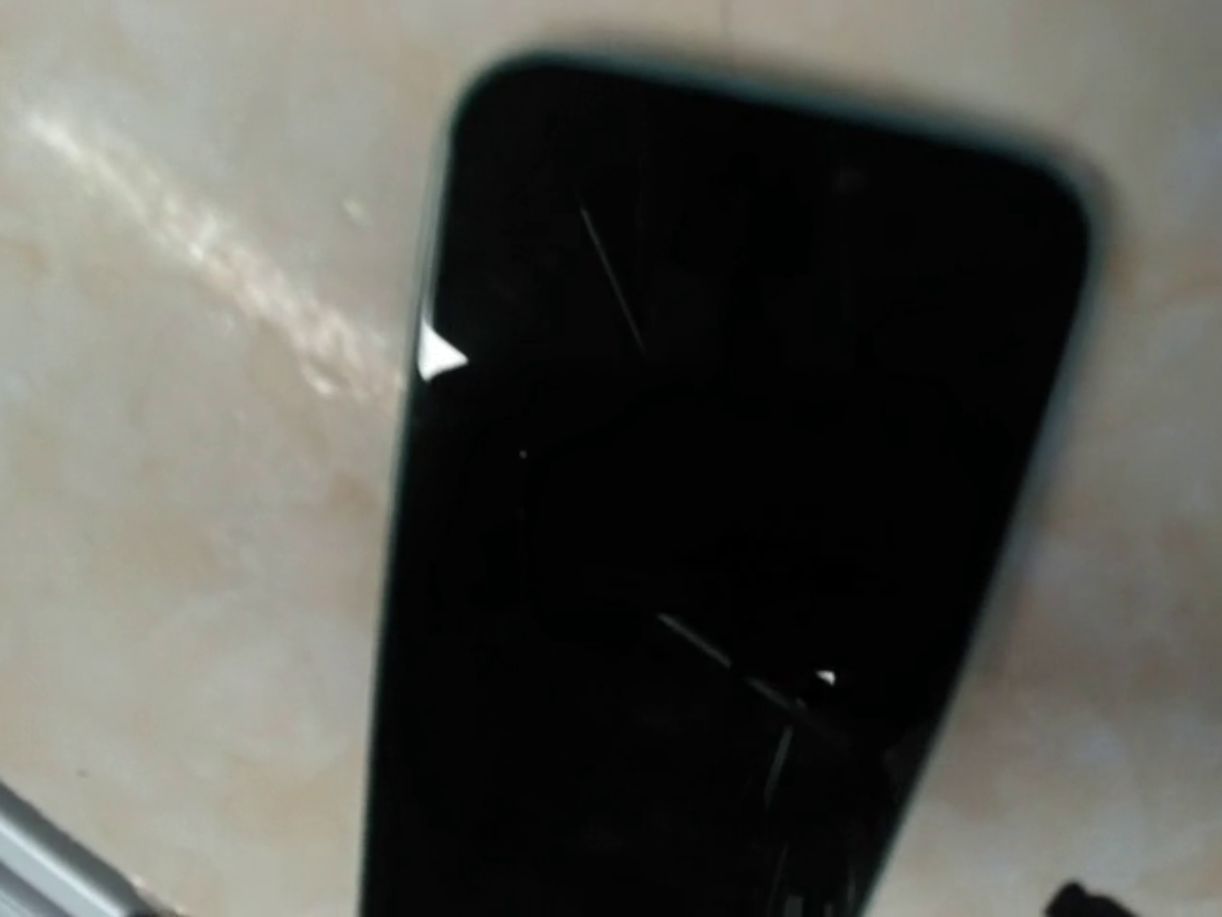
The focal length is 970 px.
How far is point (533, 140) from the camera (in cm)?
10.7
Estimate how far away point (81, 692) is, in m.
0.141
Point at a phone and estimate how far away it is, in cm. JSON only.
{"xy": [749, 323], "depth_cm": 10.9}
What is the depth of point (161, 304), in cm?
12.1
